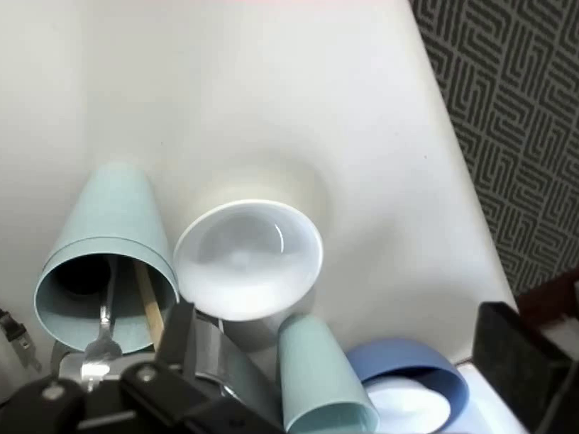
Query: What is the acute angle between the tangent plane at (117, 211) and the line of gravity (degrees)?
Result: 10°
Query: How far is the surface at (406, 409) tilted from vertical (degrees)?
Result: 77°
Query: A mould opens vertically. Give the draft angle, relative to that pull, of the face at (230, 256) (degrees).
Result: 89°
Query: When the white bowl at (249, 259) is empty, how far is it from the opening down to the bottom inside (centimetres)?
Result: 2.4 cm
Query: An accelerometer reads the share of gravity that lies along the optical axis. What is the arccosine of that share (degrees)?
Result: 35°
